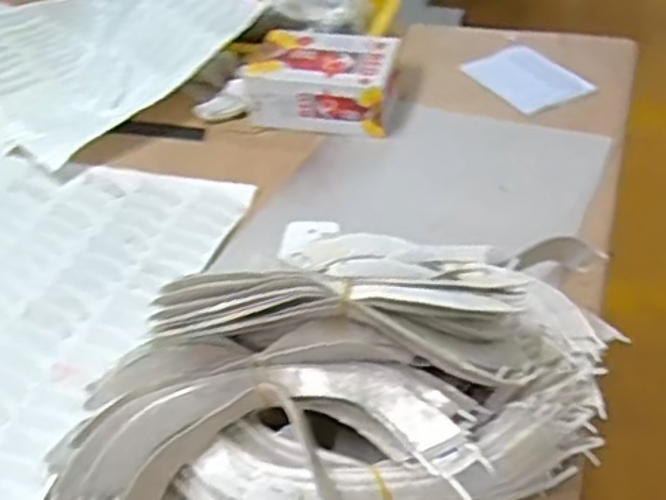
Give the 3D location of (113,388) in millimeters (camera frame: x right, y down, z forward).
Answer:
(-147, 93, 554)

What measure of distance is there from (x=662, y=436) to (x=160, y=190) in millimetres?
990

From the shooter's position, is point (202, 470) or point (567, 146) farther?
point (567, 146)

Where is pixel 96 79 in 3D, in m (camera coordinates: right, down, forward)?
(-0.273, -0.196, 0.949)

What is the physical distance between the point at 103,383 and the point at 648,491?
1044 millimetres

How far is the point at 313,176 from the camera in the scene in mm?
831

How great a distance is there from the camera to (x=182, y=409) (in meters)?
0.528

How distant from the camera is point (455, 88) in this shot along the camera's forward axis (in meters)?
0.974

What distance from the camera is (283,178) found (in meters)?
0.831

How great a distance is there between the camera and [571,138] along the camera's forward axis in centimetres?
82.8

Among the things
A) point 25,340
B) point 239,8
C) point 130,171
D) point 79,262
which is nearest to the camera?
point 25,340

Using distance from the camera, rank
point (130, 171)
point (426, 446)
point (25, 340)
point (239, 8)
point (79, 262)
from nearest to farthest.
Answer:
point (426, 446), point (25, 340), point (79, 262), point (130, 171), point (239, 8)

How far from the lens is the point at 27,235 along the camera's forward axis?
79.4 cm

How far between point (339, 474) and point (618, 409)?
100.5cm

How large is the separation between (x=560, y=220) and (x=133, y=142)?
46.4 centimetres

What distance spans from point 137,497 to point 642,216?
1596 millimetres

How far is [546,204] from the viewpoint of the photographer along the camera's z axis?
79.2 cm

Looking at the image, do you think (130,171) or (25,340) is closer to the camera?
(25,340)

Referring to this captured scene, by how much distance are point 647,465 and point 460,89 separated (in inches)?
29.64

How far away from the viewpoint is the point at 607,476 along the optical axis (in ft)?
4.284

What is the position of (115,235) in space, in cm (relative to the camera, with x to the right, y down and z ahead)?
(-20.9, -1.4, 79.2)

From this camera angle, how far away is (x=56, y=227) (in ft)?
2.628

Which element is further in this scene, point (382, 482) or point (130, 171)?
point (130, 171)
